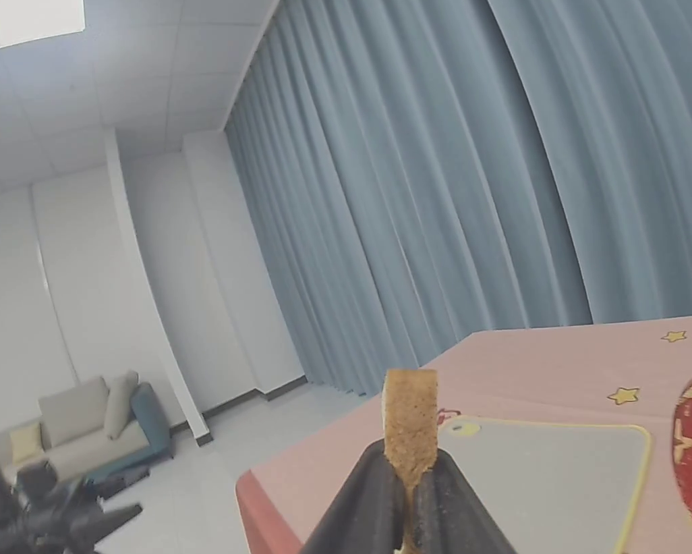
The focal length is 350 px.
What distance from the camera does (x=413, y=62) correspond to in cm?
129.1

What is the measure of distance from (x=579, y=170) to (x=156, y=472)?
10.900 ft

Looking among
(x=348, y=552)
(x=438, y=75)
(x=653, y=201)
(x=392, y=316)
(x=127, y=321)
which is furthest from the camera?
(x=127, y=321)

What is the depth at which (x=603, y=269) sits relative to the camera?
2.873 feet

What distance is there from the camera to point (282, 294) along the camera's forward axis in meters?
3.483

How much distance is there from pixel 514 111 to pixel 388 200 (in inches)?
31.66

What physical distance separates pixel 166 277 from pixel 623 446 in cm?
391.4

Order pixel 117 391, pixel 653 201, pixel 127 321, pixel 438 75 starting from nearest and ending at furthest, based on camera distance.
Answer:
pixel 653 201, pixel 438 75, pixel 117 391, pixel 127 321

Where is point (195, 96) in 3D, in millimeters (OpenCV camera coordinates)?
(-1431, -1623, 2938)

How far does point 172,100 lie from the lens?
285.6 centimetres

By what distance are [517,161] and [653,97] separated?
0.466 m

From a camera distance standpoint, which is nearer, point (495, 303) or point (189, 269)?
point (495, 303)

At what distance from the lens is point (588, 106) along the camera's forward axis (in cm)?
79.3

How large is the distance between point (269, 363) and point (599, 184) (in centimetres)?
335.9

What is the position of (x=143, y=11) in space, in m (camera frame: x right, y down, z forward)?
(-1.339, -1.613, 1.740)

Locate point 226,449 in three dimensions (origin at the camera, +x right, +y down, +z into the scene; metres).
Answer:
(-0.954, 1.325, 2.561)

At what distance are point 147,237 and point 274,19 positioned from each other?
2.473 m

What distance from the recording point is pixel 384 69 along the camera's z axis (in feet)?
4.766

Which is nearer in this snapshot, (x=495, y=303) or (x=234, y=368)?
(x=495, y=303)

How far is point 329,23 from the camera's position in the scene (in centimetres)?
166.6

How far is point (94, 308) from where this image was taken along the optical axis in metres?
3.139

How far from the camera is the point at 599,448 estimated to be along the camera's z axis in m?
0.256

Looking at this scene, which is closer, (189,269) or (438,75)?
(438,75)
